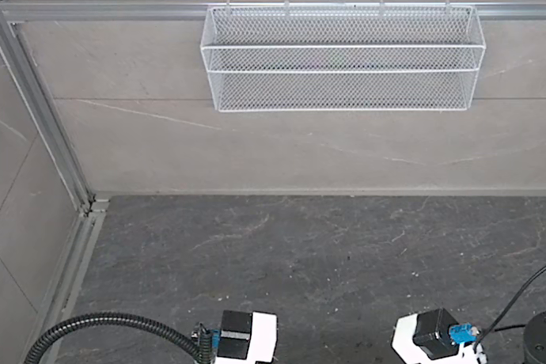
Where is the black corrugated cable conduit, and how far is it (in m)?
(97, 319), 0.428 m
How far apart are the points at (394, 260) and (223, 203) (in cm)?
38.2
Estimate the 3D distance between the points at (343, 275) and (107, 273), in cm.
45.2
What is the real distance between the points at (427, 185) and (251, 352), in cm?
85.8
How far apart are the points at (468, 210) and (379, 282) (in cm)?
27.5
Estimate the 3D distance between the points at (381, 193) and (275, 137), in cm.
25.7
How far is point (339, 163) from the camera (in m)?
1.20
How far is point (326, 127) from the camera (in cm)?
113.3
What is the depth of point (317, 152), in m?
1.18
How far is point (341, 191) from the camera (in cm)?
124.9
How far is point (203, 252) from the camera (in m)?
1.14
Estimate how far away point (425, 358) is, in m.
0.47
